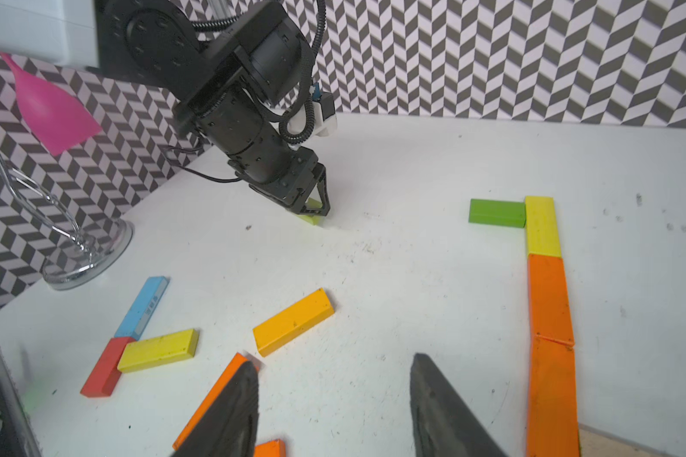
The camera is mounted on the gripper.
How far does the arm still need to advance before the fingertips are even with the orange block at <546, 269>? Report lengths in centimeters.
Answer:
17.2 cm or so.
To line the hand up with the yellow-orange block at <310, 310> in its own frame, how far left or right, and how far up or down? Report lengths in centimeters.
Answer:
The gripper should go 0.6 cm left and 14.6 cm down.
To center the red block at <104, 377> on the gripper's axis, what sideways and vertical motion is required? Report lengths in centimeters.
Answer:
Aligning the claw with the red block at <104, 377> in gripper coordinates takes 23.6 cm left and 21.3 cm down.
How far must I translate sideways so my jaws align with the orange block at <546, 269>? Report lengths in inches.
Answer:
I'd say 8.9 in right.
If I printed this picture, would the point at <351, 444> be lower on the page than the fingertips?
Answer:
Yes.
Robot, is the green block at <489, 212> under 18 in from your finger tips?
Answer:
yes
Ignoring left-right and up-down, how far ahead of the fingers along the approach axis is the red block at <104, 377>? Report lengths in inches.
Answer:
The red block at <104, 377> is 5.7 in ahead.
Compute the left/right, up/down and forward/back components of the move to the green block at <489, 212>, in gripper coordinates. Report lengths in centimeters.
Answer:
The hand-frame displacement from the fingertips to the green block at <489, 212> is 20.9 cm right, 7.4 cm down and 25.2 cm forward.
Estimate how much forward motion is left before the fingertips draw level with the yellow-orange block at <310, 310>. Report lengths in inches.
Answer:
6.8 in forward.
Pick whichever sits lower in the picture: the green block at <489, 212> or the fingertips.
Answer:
The fingertips are lower in the picture.
